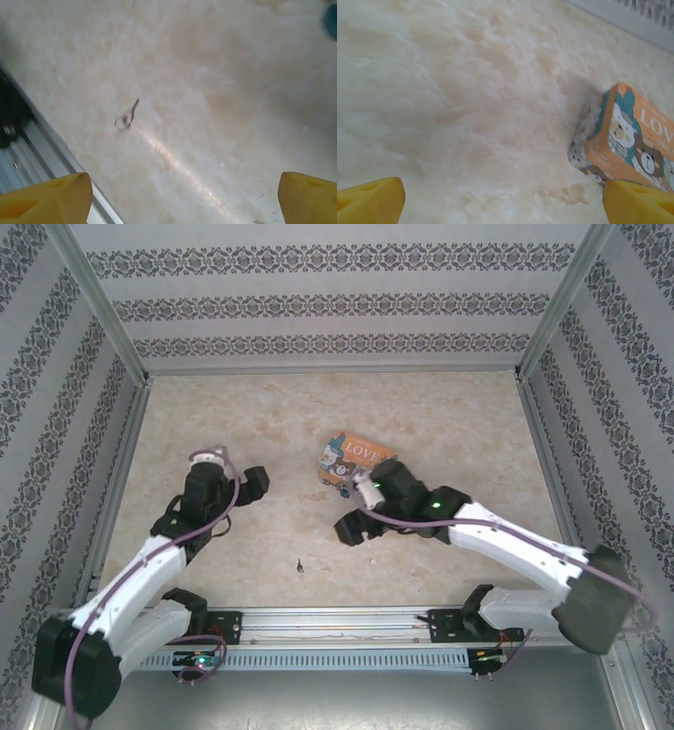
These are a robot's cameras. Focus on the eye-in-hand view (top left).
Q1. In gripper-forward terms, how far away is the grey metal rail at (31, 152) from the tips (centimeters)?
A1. 18.1 centimeters more.

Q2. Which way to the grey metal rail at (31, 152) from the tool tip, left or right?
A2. The grey metal rail at (31, 152)? left.

